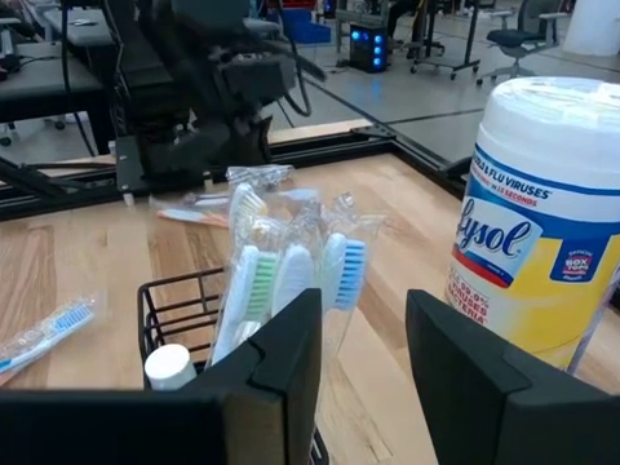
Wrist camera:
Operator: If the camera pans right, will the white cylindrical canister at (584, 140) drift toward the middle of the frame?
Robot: Yes.
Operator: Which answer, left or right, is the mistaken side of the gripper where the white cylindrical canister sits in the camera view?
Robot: Left.
